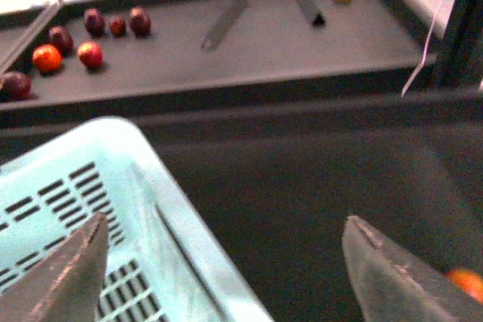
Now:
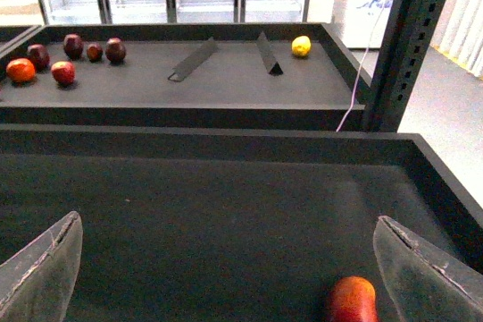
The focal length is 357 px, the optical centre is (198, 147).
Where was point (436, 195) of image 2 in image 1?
out of view
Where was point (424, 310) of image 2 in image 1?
on the gripper
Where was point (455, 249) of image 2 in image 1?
out of view
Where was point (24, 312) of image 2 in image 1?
on the gripper
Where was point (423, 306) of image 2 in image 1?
on the gripper
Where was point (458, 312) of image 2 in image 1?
on the gripper
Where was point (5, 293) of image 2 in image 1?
on the gripper
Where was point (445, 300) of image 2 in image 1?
on the gripper
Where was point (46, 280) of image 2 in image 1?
on the gripper
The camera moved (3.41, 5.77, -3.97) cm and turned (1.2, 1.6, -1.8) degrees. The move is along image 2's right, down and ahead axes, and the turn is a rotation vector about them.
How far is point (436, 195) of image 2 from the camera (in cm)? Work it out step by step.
In image 1: out of view, so can't triangulate
Estimated depth ≈ 65.9 cm
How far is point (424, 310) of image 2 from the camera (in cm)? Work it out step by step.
In image 1: it moves with the camera, so can't triangulate
Estimated depth ≈ 8.1 cm
